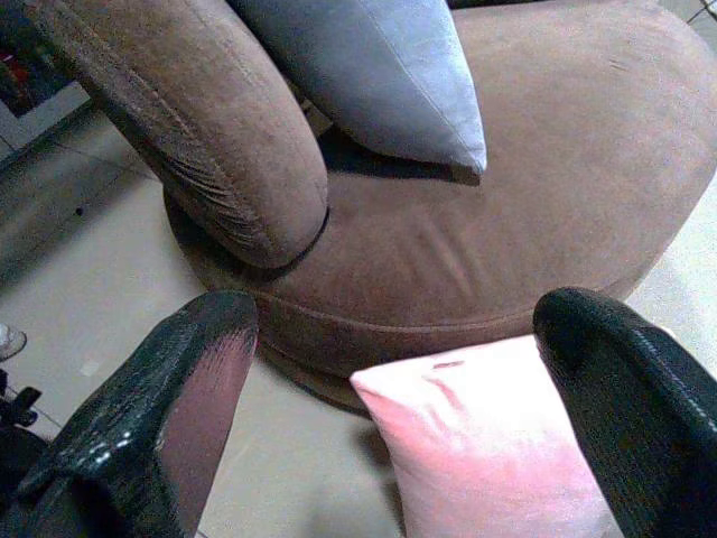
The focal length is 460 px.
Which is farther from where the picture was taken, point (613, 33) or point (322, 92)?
point (613, 33)

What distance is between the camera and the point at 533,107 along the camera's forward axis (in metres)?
0.53

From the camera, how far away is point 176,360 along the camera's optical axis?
69 mm

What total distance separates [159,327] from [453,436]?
1.240 ft

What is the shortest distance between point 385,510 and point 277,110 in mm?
561

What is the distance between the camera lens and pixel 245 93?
34.5 centimetres

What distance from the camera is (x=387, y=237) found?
1.538ft

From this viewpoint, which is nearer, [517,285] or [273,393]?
[517,285]

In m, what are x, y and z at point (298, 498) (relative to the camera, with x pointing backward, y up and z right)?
(-0.675, -0.341, -0.095)

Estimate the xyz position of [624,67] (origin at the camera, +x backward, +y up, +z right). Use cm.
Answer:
(-57.7, 25.3, 33.1)

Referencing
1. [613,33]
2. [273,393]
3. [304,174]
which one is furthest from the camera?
[273,393]

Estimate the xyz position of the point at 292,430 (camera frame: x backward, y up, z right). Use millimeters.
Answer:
(-733, -262, -112)

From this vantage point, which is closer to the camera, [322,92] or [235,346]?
[235,346]

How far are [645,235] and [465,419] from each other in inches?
10.35

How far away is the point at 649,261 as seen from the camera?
1.564 ft

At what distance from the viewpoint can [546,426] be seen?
39.5 cm

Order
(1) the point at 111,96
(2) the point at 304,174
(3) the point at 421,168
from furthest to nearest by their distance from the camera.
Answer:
(3) the point at 421,168 > (2) the point at 304,174 > (1) the point at 111,96

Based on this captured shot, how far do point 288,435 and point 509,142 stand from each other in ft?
1.78

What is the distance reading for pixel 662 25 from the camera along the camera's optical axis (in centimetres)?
65.7

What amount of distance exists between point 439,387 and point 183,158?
0.942 ft

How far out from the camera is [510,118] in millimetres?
526

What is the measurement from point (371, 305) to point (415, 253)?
0.219 ft

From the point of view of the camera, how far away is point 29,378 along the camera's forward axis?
85.6 centimetres
